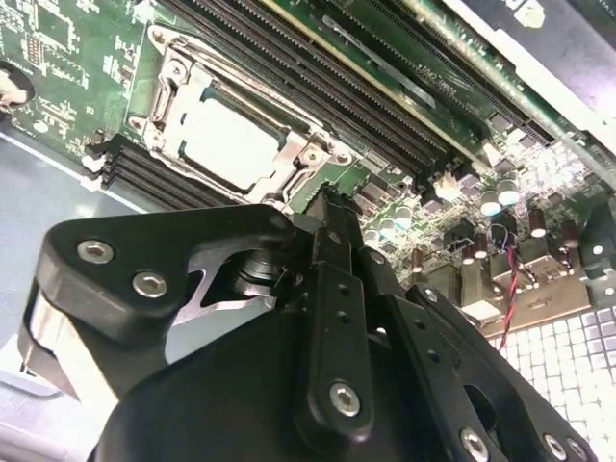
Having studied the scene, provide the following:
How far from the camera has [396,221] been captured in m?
0.193

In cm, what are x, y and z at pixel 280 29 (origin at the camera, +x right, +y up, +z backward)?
(-1.0, 7.4, -14.1)

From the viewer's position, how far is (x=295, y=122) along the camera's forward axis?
17.1 centimetres

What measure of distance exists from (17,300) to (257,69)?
6.56 inches

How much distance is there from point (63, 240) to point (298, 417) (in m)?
0.053

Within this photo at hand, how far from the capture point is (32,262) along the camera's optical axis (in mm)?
204

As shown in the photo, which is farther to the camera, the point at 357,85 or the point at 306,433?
the point at 357,85

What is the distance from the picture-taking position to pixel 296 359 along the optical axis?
0.240ft

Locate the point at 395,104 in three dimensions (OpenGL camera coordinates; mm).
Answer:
(35, 49, -151)

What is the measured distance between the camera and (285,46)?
145 mm

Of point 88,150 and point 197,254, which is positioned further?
point 88,150

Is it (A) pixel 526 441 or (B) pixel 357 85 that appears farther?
(B) pixel 357 85

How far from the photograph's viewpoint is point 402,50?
138 millimetres

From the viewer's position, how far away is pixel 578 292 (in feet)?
0.553

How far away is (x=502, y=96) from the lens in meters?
0.131

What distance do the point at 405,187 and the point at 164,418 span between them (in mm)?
156

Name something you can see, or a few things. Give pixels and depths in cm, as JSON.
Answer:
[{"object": "cpu cover", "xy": [294, 144], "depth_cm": 17.5}]

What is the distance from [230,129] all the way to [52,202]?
0.127 metres
